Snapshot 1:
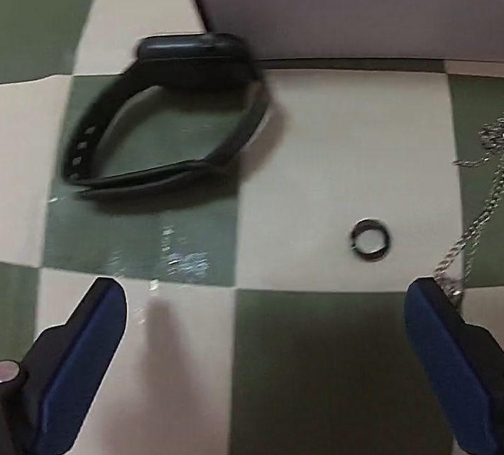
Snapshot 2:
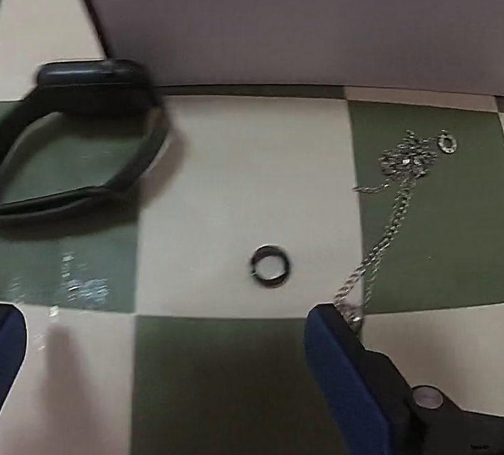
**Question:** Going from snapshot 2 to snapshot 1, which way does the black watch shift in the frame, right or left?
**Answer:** right

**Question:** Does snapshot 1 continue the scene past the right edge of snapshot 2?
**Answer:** no

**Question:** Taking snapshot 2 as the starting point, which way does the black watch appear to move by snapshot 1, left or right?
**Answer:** right

